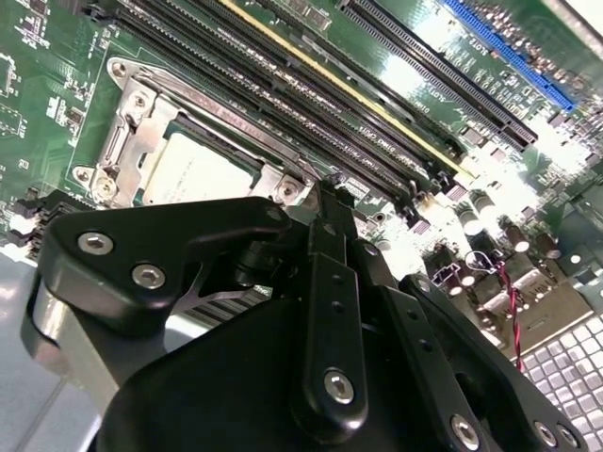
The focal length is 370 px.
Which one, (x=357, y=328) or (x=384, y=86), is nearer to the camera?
(x=357, y=328)

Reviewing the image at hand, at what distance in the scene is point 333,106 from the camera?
147 millimetres

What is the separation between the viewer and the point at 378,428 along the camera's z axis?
0.221 feet

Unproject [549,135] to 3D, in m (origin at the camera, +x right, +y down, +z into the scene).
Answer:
(0.101, -0.035, 0.149)

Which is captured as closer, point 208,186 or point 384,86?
point 384,86

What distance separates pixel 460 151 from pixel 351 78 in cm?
4.9

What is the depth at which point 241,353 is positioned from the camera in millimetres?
71

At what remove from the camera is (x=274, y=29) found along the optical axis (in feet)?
0.429

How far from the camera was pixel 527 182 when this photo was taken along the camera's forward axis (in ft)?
0.528

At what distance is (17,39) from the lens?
0.140 metres

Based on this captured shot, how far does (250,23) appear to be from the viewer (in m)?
0.130

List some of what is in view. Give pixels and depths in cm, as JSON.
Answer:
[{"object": "green motherboard", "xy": [57, 85], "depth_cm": 14.9}, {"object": "cpu", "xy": [193, 173], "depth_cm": 15.9}]

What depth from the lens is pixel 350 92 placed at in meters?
0.142

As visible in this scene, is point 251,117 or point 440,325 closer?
point 440,325

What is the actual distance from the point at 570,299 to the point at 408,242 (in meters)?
0.073

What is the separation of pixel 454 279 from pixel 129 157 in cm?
16.0

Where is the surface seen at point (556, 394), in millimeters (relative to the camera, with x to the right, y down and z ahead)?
(105, 70, 151)

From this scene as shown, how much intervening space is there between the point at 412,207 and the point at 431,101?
4.3cm
